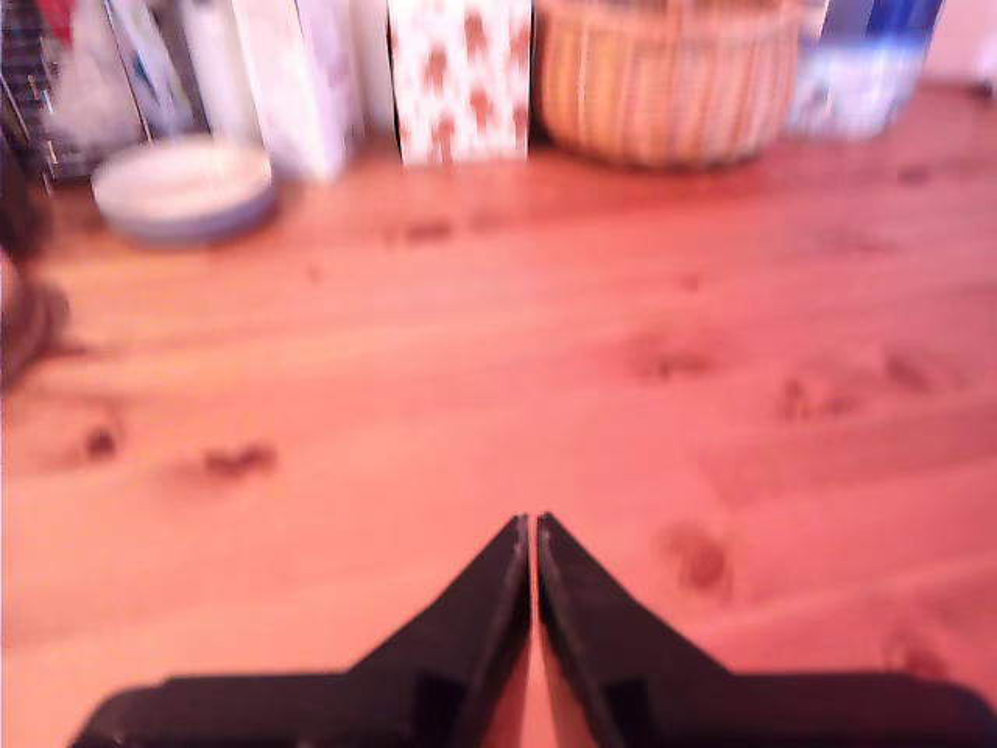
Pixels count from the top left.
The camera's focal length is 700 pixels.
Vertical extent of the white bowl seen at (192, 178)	3.2 centimetres
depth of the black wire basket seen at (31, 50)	52.1 centimetres
